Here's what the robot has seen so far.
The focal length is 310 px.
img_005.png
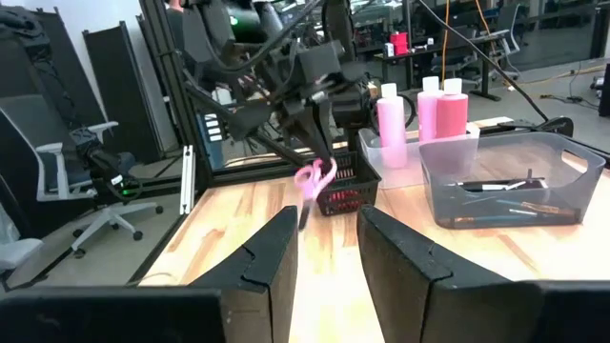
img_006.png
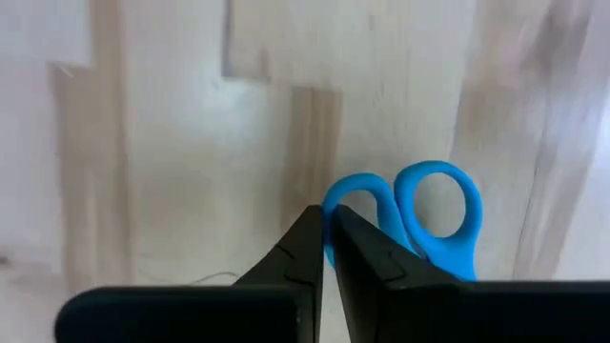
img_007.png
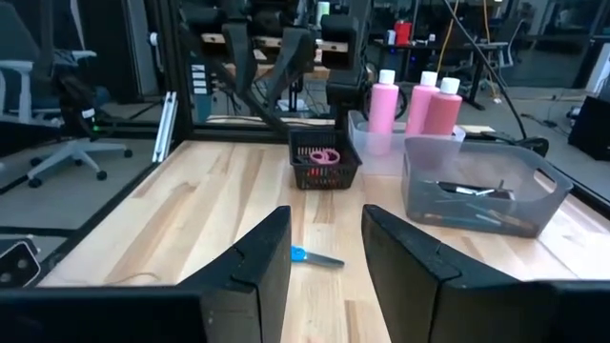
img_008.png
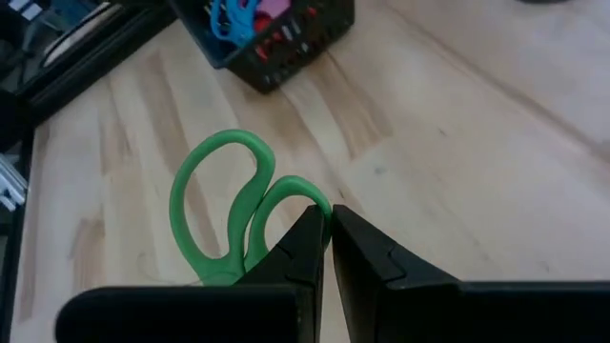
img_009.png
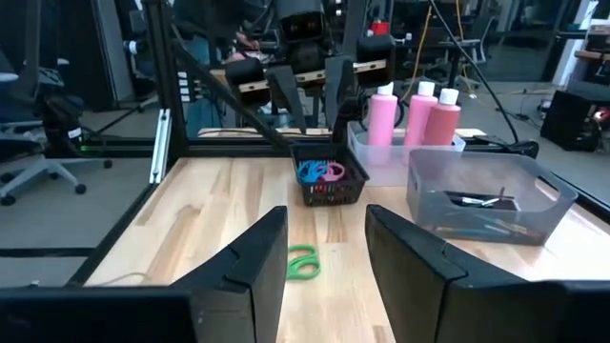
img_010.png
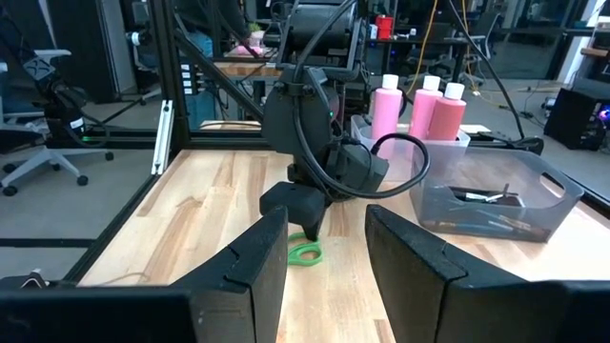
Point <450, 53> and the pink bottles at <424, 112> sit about 184.6 inches from each other.
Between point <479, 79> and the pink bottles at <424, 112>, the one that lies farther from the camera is point <479, 79>.
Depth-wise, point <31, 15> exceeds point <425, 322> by 105.5 inches.
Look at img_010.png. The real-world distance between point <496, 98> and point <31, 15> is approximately 211.8 inches.
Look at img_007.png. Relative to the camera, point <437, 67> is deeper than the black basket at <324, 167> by 133.9 inches.
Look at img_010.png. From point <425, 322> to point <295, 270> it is 12.2 inches.
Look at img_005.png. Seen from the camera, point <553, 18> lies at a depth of 170.7 inches.
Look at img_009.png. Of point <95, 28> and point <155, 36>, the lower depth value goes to point <155, 36>.
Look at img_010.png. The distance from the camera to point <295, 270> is 14.5 inches.
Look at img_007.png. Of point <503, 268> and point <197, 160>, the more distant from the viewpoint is point <197, 160>.
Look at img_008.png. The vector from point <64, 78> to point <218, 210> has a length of 12.0 inches.
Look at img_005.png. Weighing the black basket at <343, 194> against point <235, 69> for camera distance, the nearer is point <235, 69>.
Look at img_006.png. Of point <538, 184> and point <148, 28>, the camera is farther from point <538, 184>.
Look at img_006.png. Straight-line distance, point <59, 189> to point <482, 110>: 6.7 inches.
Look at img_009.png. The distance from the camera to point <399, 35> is 148.7 inches.
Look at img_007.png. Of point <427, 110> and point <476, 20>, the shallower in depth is point <427, 110>.
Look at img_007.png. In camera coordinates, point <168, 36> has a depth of 23.3 inches.
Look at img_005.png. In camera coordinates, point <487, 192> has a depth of 15.9 inches.
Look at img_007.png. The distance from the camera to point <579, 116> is 119.4 inches.
